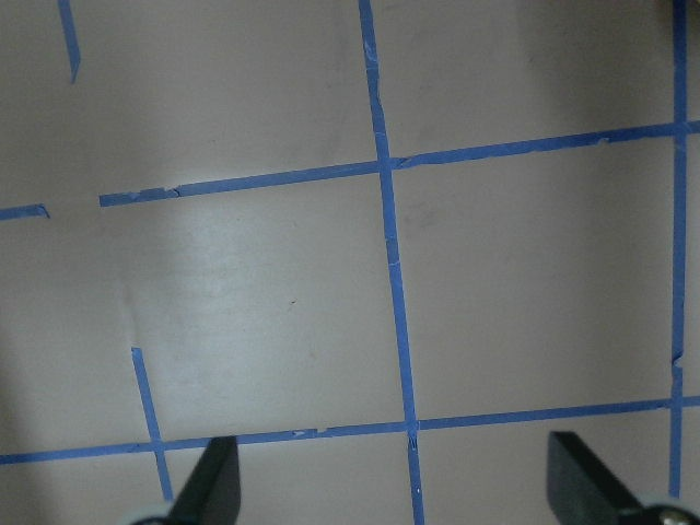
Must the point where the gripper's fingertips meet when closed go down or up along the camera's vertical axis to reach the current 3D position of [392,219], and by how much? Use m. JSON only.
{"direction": "up", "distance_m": 0.094}

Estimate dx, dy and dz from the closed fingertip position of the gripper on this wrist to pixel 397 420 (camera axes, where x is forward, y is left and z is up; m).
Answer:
(0.310, -0.030, -0.088)

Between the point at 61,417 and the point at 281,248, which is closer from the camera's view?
the point at 281,248

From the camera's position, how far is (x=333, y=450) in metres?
0.48

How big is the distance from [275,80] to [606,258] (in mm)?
311

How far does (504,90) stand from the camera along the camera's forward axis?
40.2 centimetres

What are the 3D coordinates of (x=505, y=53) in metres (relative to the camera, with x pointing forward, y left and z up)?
(0.396, -0.119, 0.163)

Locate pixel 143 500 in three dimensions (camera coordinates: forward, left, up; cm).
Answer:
(50.5, 20.8, -23.7)

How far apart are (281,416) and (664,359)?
1.131 feet

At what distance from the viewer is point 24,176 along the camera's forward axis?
0.44 m

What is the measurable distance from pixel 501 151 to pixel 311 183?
0.16 meters

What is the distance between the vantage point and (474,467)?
47.5 centimetres

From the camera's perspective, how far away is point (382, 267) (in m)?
0.44

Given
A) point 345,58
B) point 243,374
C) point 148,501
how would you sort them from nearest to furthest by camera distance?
point 345,58 < point 243,374 < point 148,501

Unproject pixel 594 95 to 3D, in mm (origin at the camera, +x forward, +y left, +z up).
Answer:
(399, -190, 131)

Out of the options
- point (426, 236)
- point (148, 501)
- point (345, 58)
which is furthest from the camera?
point (148, 501)

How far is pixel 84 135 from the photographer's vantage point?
0.43 meters

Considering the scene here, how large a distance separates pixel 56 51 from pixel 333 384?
36.7 cm

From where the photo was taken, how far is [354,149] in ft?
1.37

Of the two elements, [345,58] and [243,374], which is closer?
[345,58]

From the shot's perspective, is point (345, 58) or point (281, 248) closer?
point (345, 58)

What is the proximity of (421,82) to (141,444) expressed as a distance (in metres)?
0.42

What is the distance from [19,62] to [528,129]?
16.65 inches

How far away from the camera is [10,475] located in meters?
0.51

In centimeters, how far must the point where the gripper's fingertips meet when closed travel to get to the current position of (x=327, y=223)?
29.0

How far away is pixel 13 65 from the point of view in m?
0.42

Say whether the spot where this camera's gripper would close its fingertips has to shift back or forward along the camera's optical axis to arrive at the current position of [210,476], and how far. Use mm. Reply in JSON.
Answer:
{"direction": "back", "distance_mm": 38}
